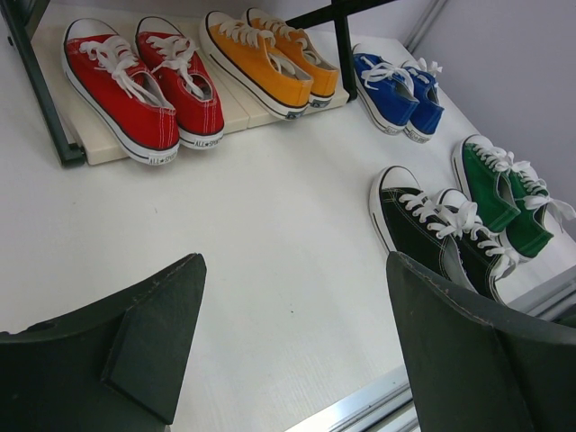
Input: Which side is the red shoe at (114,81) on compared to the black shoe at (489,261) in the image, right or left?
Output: Left
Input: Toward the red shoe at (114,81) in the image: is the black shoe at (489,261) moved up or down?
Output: Up
